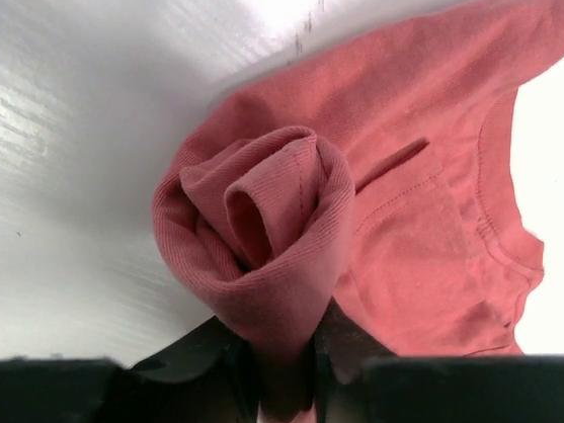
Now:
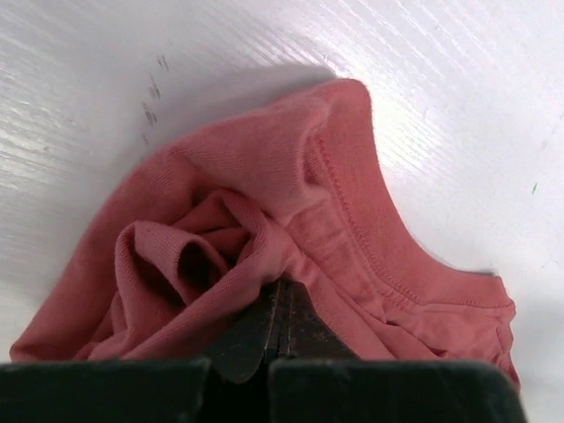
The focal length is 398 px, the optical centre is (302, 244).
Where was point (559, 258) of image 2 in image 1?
[559, 246]
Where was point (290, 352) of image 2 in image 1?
on the gripper
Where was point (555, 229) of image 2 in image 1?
[562, 217]
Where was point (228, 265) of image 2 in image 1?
moved
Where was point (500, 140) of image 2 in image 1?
[541, 123]
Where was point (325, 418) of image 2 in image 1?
on the gripper
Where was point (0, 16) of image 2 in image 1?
out of view
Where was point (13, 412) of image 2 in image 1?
on the gripper
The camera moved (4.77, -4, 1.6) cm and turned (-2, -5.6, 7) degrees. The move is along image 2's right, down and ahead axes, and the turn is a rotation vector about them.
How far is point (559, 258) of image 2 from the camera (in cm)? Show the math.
In image 1: (559, 246)
Lens distortion: small
Corrected for the turn = (559, 246) rotated by (2, 5.6, -7) degrees = (616, 196)
Disparity in y = 196 - 258 = -62 px
Pixels from centre = 196 - 244 = -48 px
Depth = (focal length * move down - pixels from centre * move ahead) / disparity = (398 * (-4) - (-48) * 1.6) / (-62) = (-1592 - (-76.8)) / (-62) = -1515.2 / (-62) = 24.4 cm
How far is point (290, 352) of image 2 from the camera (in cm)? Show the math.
In image 1: it moves with the camera, so can't triangulate
Depth: about 8.2 cm
